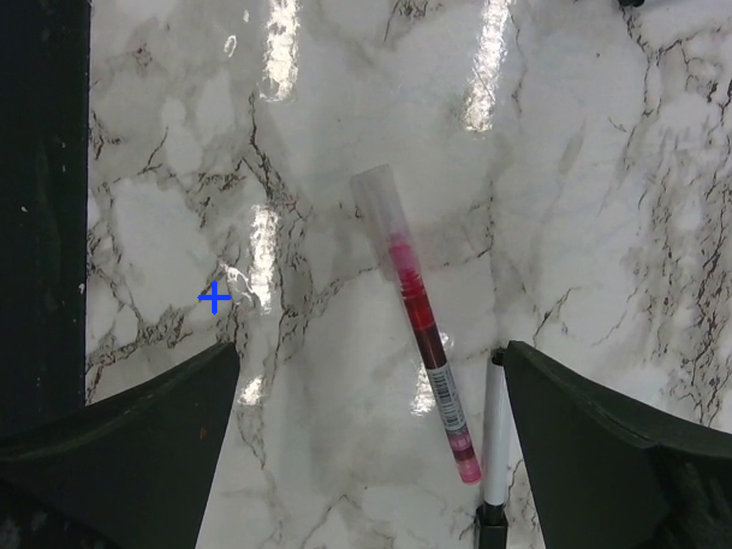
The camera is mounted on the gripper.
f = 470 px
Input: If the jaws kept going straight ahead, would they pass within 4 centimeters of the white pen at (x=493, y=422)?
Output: no
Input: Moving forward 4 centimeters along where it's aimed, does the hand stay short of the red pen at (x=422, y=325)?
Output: no
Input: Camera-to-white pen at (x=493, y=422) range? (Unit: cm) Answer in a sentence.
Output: The white pen at (x=493, y=422) sits about 20.6 centimeters away.
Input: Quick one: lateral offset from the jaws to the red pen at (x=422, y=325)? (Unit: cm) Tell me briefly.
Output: Close to 2.0 centimeters right.
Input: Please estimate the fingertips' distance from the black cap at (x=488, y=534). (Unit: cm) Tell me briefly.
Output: My estimate: 12.1 centimeters.
